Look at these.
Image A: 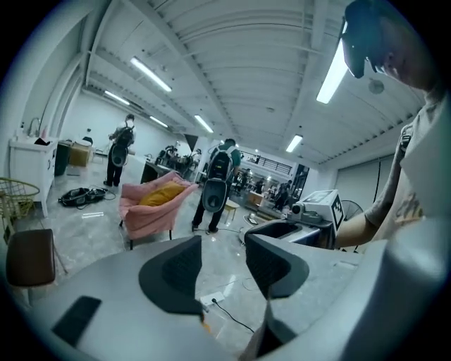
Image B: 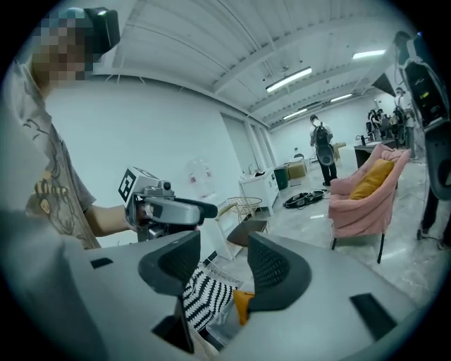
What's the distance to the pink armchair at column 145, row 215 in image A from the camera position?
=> 31.0 inches.
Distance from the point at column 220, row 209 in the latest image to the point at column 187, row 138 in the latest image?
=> 43.8 inches.
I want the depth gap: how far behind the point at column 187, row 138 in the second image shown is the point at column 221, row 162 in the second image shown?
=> 16.7 inches.
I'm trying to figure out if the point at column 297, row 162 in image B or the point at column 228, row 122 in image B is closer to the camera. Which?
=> The point at column 228, row 122 in image B.
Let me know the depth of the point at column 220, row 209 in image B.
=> 47.2 inches.
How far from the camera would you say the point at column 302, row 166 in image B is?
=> 125.6 inches.
